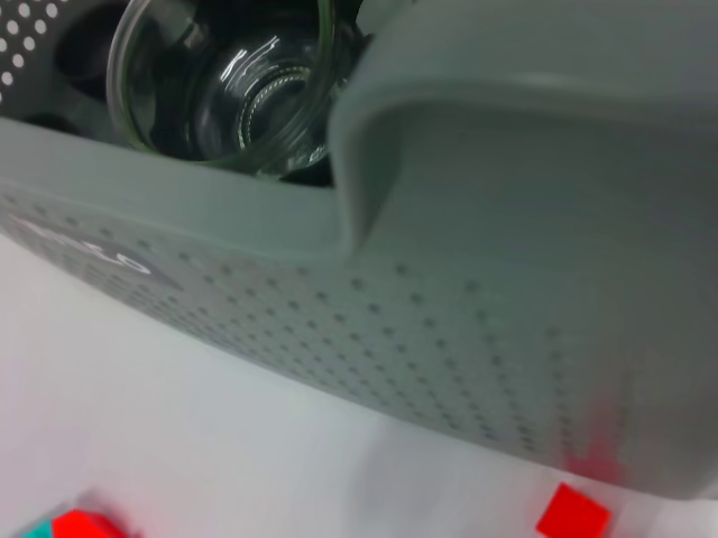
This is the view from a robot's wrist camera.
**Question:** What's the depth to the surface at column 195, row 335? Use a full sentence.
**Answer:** The surface at column 195, row 335 sits 250 millimeters from the camera.

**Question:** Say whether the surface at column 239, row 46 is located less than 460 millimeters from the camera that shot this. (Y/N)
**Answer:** Y

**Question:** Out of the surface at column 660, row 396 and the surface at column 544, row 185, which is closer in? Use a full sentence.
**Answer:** The surface at column 660, row 396 and the surface at column 544, row 185 differ in depth, and the closer of them is the surface at column 544, row 185.

